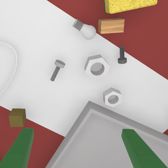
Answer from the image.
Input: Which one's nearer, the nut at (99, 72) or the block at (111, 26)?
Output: the block
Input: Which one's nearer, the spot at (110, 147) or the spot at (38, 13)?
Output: the spot at (38, 13)
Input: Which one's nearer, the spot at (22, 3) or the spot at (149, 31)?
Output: the spot at (22, 3)
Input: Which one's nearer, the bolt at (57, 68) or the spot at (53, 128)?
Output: the bolt at (57, 68)
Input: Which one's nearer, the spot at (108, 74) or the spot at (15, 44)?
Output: the spot at (15, 44)
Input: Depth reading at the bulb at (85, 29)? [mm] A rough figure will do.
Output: 270 mm
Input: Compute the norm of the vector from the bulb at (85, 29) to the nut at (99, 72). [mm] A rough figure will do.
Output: 84 mm
